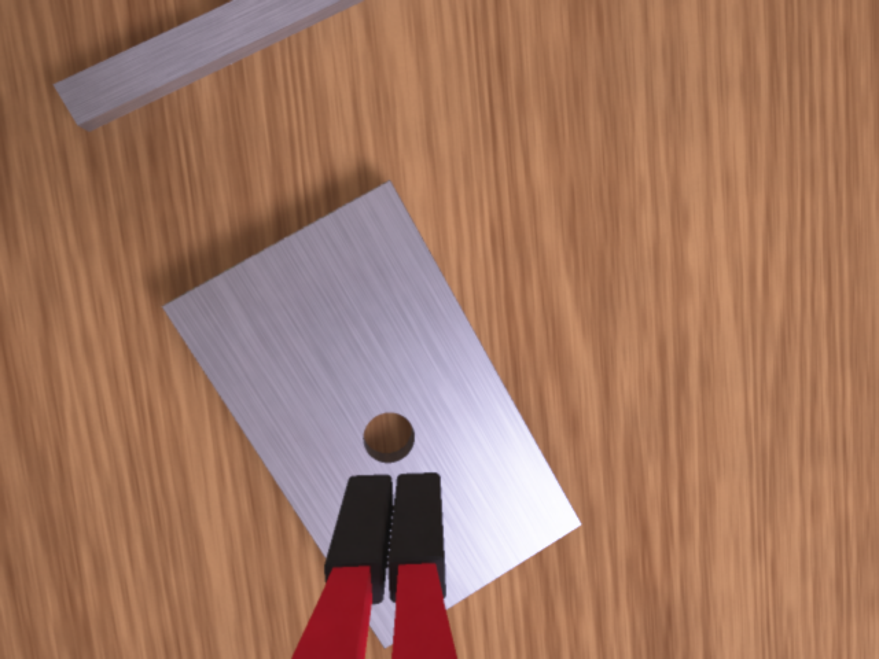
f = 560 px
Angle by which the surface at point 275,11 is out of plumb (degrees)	90 deg
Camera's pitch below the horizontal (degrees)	80 deg
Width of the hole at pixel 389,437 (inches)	0.8 inches
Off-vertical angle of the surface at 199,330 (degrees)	90 deg
